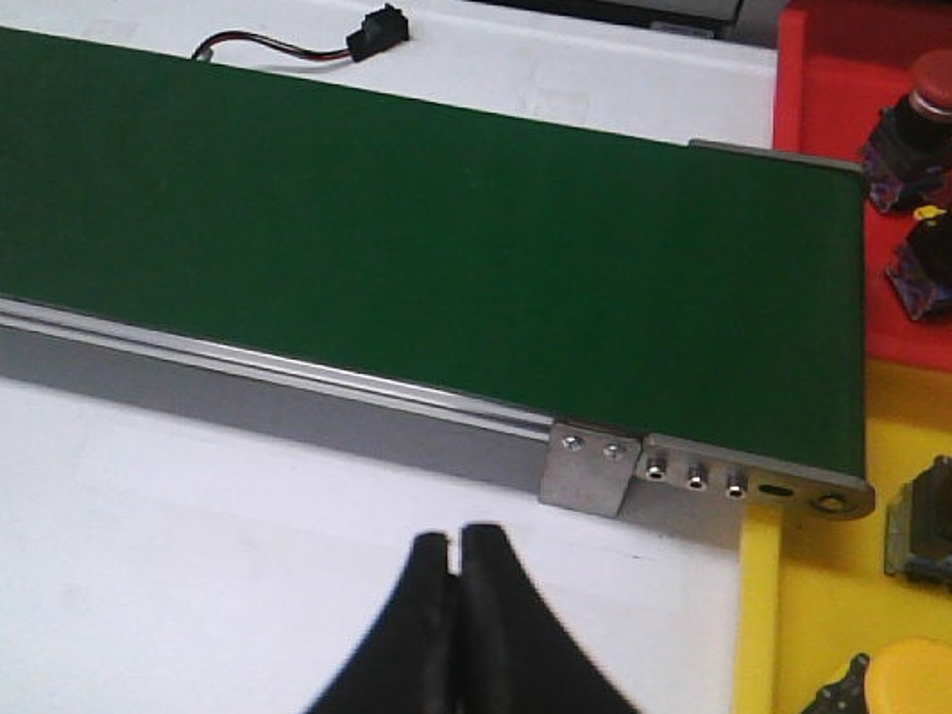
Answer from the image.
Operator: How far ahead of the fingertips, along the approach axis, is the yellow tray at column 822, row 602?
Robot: Roughly 198 mm ahead of the tips.
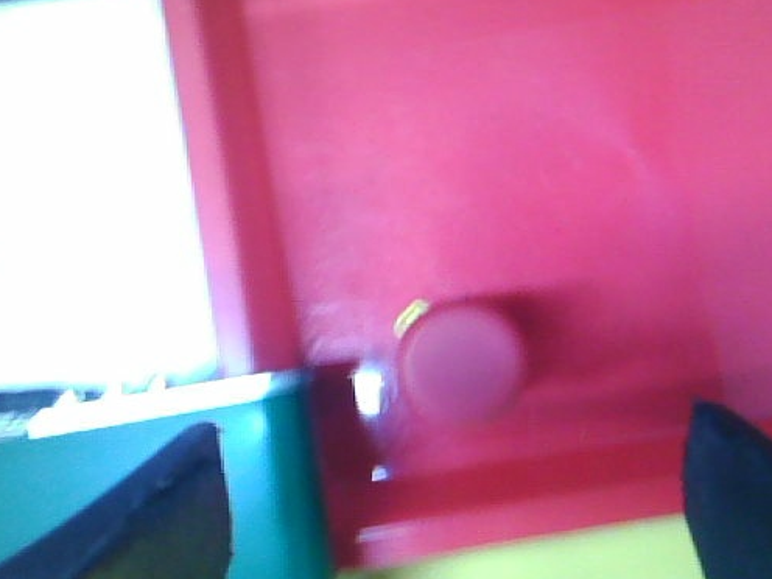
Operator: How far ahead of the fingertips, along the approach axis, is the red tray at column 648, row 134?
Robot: Roughly 201 mm ahead of the tips.
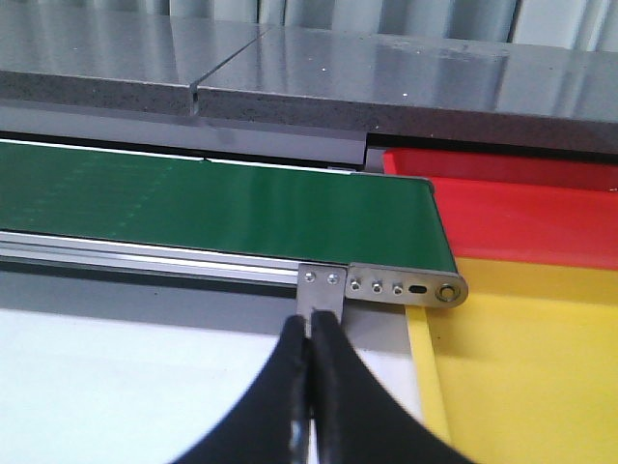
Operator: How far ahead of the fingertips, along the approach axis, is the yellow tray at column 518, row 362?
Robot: Roughly 186 mm ahead of the tips.
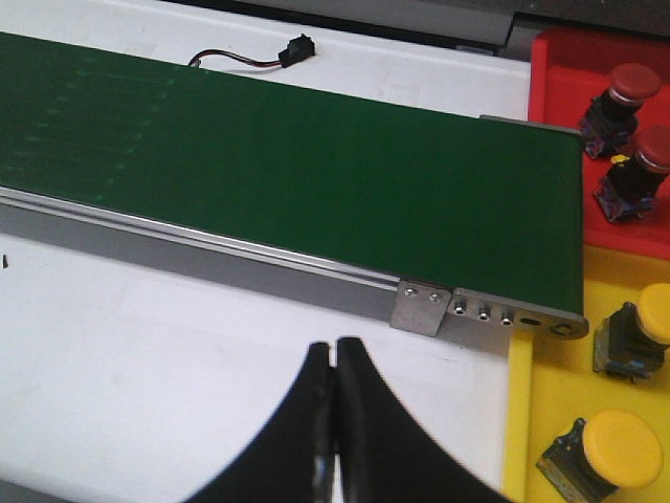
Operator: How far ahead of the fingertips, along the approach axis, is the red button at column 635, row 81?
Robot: Roughly 325 mm ahead of the tips.
